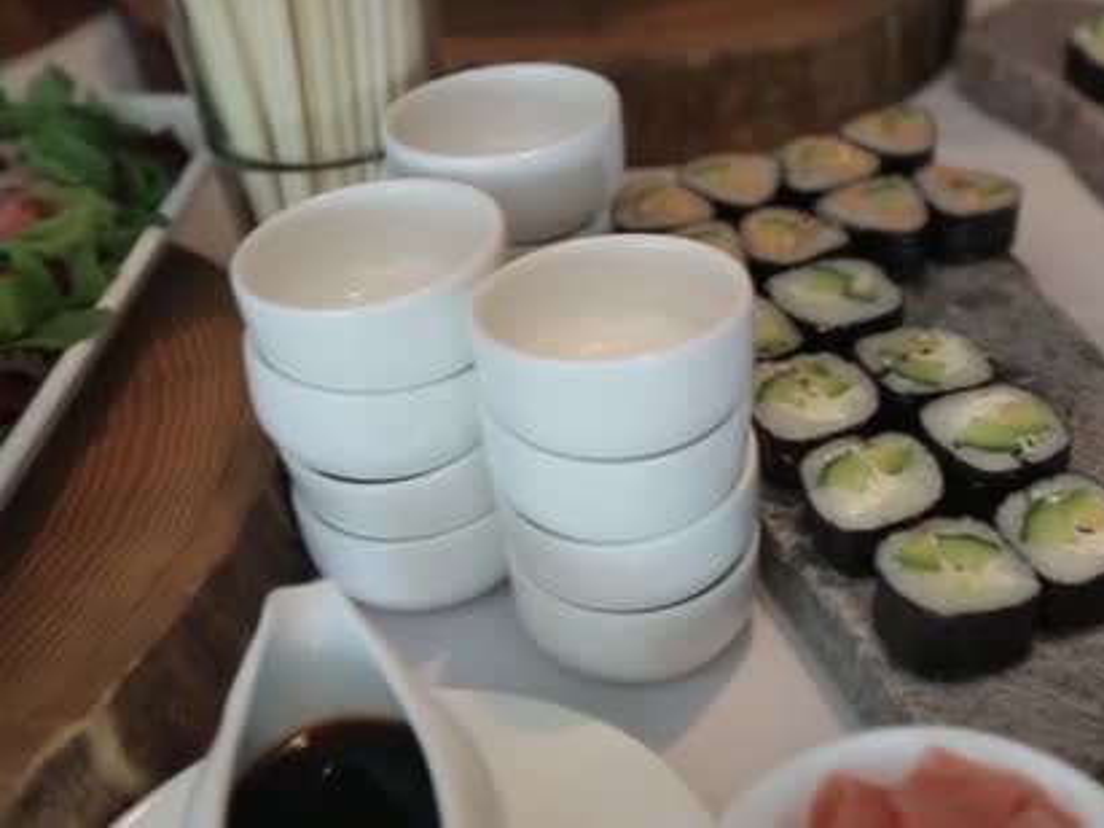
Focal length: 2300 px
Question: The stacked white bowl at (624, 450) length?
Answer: The longest measurement of the stacked white bowl at (624, 450) is around 4.2 in.

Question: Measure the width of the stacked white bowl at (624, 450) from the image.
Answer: The width across the stacked white bowl at (624, 450) works out to 2.5 in.

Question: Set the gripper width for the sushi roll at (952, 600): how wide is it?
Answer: The true width of the sushi roll at (952, 600) is 1.6 in.

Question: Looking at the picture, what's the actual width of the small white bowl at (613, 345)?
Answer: The true width of the small white bowl at (613, 345) is 2.6 in.

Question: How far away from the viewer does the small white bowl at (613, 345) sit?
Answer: Relative to the camera, the small white bowl at (613, 345) sits at a depth of 22.5 in.

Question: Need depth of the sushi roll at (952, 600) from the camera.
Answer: From where the picture was taken, the sushi roll at (952, 600) is about 22.3 in away.

